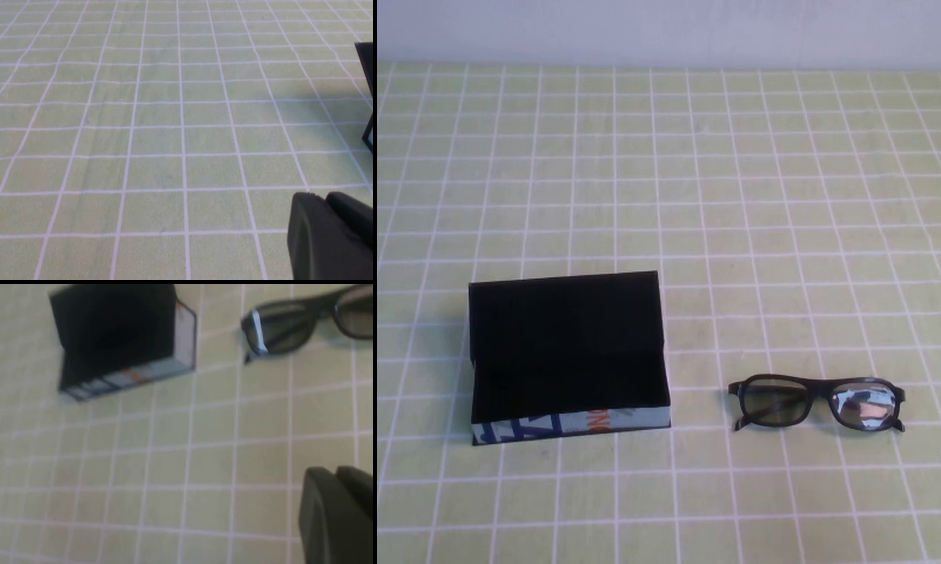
Query: What's the depth of the case at 119,319 in this frame (inches)?
Result: 17.5
Query: Note to self: check how much farther point 104,321 is from the camera than point 329,440. Give it in inches.
Result: 5.4
Query: Which lies at the greater depth: point 253,313 or point 83,388?
Result: point 83,388
Query: What's the distance to point 176,502 from the camera position (inches)?
Result: 15.1
